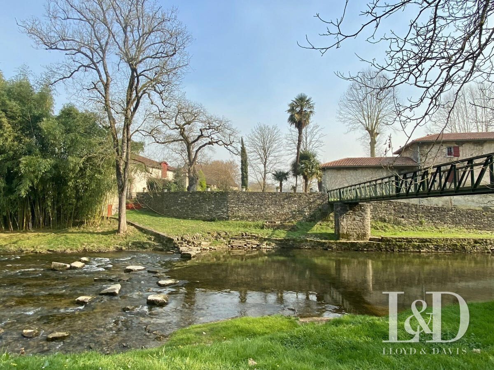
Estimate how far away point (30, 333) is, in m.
5.184
